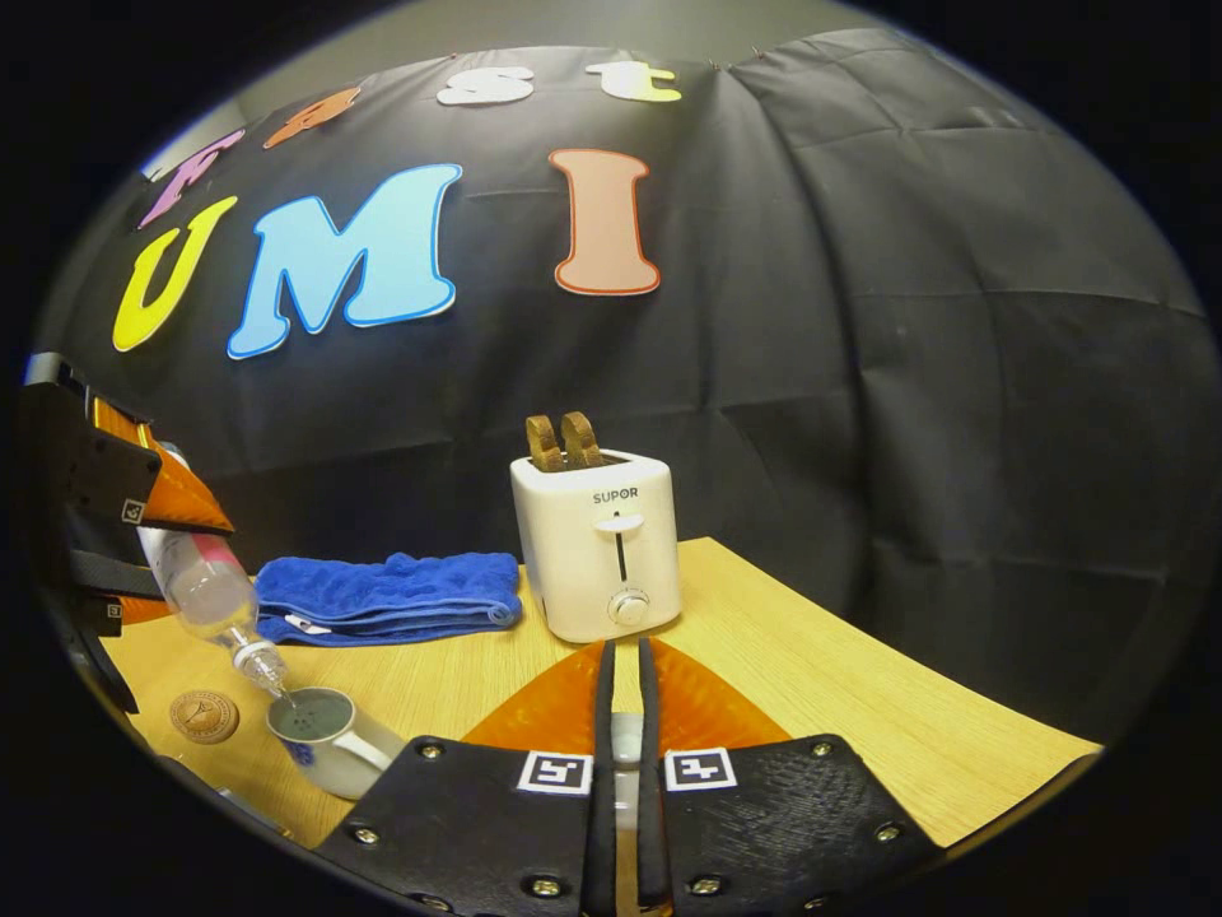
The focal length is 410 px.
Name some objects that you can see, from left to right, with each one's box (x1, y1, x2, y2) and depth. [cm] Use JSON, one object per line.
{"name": "colorful letter cutout", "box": [227, 163, 462, 359], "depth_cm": 40.4}
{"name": "blue towel", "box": [255, 553, 522, 647], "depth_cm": 35.2}
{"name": "white toaster", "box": [509, 450, 681, 644], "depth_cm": 30.9}
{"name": "colorful letter cutout", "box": [549, 149, 661, 295], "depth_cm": 51.2}

